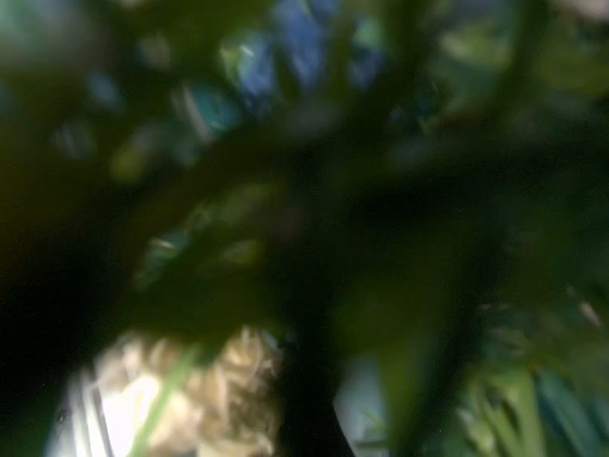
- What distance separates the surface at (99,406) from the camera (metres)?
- 0.227 metres.
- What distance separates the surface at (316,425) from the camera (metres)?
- 0.063 metres.
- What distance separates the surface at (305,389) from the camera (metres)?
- 0.072 metres.
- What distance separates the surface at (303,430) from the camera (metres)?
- 0.065 metres.
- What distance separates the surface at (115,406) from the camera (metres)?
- 0.223 metres.
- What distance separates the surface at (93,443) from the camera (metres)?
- 0.217 metres.
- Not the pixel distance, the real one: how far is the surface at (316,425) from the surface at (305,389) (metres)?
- 0.010 metres.
